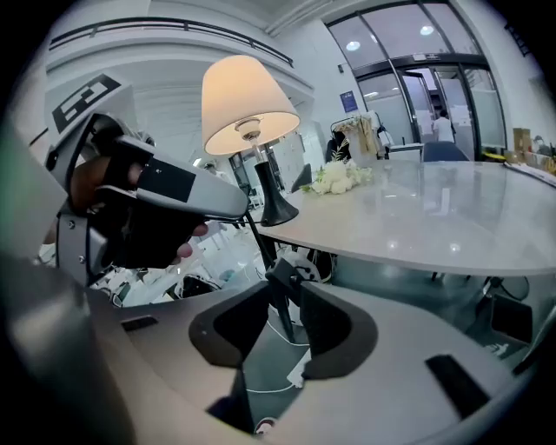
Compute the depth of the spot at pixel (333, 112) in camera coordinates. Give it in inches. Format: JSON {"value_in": 93.9}
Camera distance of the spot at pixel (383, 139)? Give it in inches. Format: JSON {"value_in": 72.4}
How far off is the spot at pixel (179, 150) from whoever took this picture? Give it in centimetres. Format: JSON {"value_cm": 318.2}
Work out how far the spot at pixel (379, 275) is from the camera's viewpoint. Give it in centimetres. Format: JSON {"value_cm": 76.1}
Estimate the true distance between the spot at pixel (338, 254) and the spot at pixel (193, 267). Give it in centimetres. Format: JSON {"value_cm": 130.3}
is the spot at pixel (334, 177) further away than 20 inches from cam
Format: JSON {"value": false}
